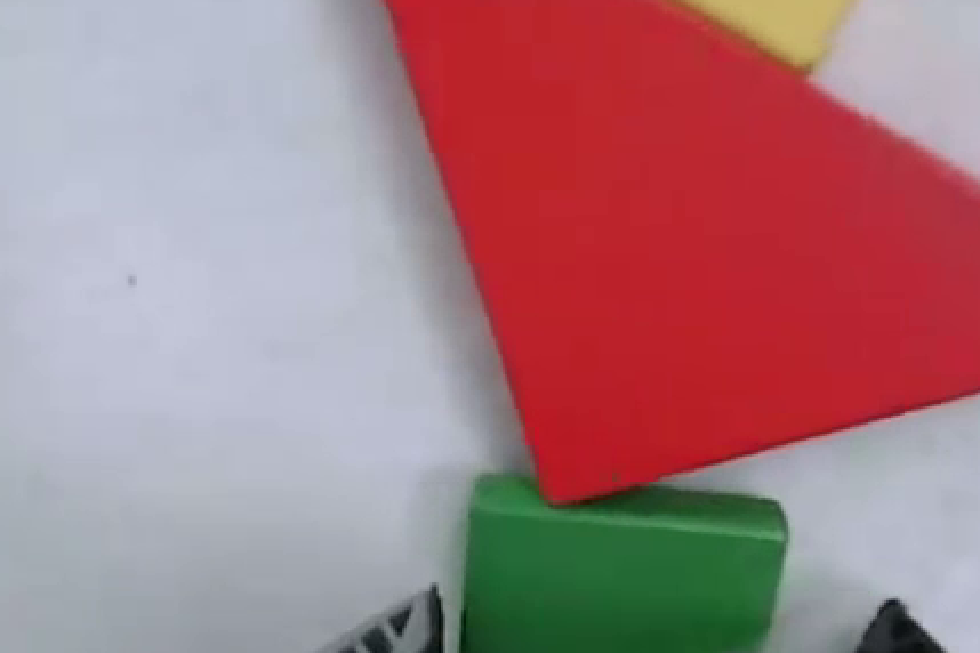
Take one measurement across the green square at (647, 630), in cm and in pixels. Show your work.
Physical span ≈ 3.5 cm
Edges: (462, 612), (767, 642)
Span in the image = √((767 - 462)² + (642 - 612)²) = 306 px
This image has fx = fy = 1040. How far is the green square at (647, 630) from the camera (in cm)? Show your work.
Depth = focal length · physical span / span in the image = 1040 · 3.5 / 306 = 11.9 cm
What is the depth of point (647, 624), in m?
0.118
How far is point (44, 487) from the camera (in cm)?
12.1
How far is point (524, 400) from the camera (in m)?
0.108
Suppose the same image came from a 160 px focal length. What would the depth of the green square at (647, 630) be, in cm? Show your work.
Depth = focal length · physical span / span in the image = 160 · 3.5 / 306 = 1.8 cm
